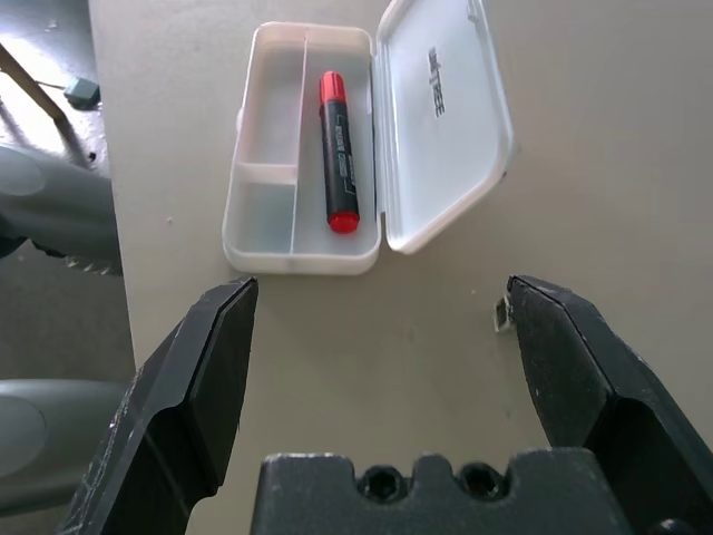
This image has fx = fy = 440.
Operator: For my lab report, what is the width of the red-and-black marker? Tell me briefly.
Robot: 17 mm wide.
